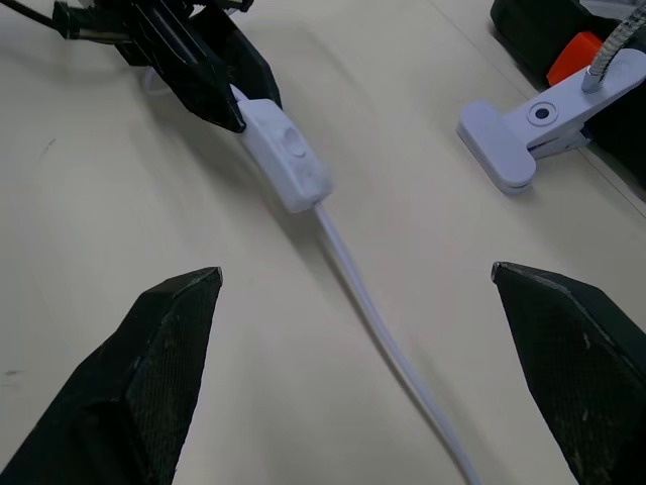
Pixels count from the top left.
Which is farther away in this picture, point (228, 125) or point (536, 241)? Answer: It would be point (536, 241).
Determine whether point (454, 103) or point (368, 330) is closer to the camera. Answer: Point (368, 330) is nearer.
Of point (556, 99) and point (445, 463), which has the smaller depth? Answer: Point (445, 463).
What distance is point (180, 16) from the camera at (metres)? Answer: I'd say 0.185 m.
